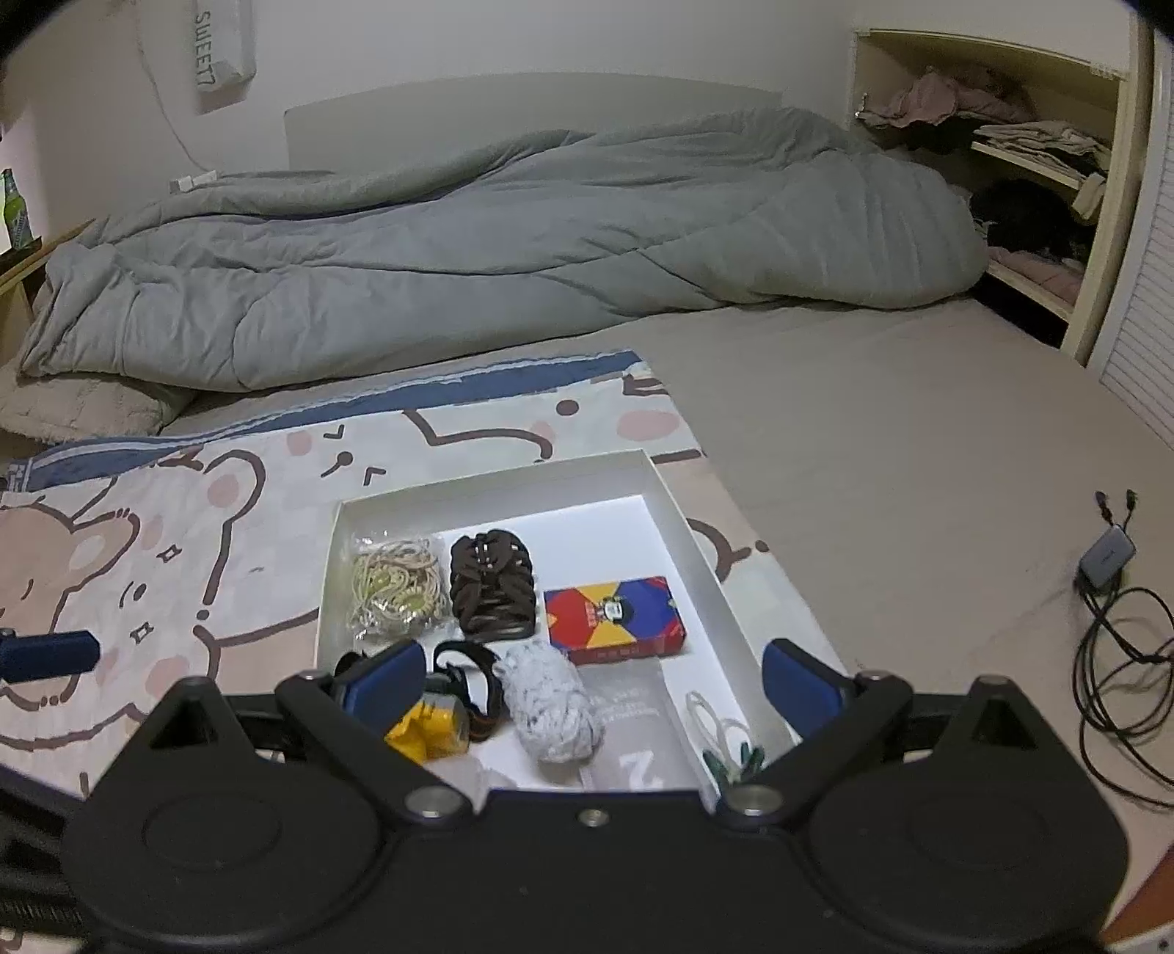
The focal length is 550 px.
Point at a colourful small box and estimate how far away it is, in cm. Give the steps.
Location: (605, 621)
Edges: (548, 630), (678, 613)
Size in the image = sqrt((678 - 548)^2 + (630 - 613)^2) = 131 px
Physical size: about 9.1 cm
Distance = focal length * physical size / size in the image = 550 * 9.1 / 131 = 38.2 cm
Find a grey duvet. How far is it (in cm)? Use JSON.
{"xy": [250, 282], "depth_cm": 66.3}
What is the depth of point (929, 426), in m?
0.60
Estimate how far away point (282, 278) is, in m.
0.69
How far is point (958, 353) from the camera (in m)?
0.75
